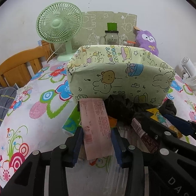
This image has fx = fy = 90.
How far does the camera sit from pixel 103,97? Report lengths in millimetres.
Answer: ~164 millimetres.
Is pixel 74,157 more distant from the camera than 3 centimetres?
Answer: Yep.
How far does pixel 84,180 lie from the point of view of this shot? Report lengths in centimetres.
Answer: ~9.5 centimetres.
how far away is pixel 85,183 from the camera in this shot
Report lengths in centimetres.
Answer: ~9.1 centimetres.
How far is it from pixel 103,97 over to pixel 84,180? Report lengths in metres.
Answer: ~0.142 metres.
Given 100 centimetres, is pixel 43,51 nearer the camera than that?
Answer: Yep.
